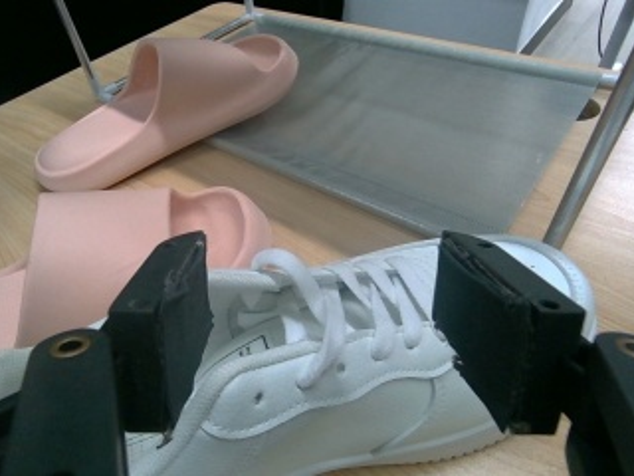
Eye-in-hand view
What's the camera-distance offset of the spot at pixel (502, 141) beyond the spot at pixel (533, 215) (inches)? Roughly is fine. around 2 inches
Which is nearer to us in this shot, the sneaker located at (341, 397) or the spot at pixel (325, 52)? the sneaker located at (341, 397)
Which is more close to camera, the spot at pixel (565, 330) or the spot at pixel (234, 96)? the spot at pixel (565, 330)
